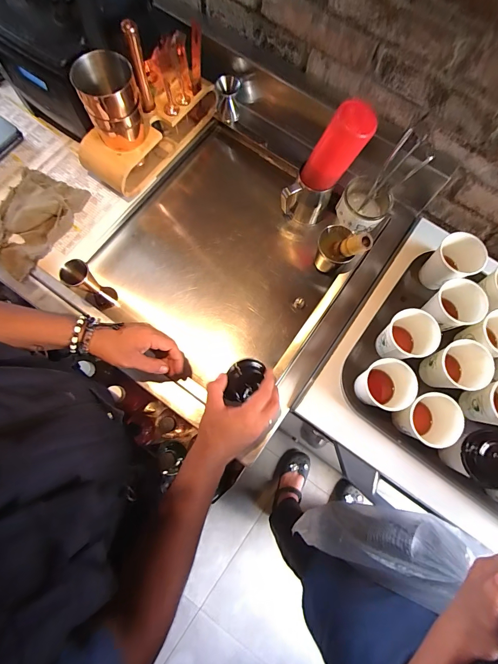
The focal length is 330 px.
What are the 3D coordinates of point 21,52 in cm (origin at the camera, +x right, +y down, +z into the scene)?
(-35.7, -44.0, 52.6)

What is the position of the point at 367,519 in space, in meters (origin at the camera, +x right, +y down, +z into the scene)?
(0.192, 0.304, 0.543)

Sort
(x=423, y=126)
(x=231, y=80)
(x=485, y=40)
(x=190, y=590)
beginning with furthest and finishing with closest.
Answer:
1. (x=190, y=590)
2. (x=231, y=80)
3. (x=423, y=126)
4. (x=485, y=40)

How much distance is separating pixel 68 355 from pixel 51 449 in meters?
0.25

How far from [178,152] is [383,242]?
455mm

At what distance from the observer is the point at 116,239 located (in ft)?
2.20

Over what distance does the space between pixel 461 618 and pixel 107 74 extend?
86.7 centimetres

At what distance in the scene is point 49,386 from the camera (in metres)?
0.37

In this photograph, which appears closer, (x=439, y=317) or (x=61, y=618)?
(x=61, y=618)

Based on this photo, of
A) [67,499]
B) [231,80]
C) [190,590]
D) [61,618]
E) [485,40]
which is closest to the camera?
[61,618]

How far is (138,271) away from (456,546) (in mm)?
666

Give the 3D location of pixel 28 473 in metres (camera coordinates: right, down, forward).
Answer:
(-0.178, 0.114, 0.270)

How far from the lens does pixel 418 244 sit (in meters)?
0.63

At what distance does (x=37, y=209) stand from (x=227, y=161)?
413mm

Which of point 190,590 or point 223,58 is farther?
point 190,590

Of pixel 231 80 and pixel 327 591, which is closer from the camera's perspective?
pixel 327 591

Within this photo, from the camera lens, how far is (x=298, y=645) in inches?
47.64

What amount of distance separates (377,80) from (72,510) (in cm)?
74.6

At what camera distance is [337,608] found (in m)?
0.56

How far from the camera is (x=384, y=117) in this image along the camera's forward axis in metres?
0.60

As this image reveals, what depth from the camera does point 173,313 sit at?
63.9cm

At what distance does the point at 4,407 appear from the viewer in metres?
0.31

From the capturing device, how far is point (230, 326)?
25.04 inches
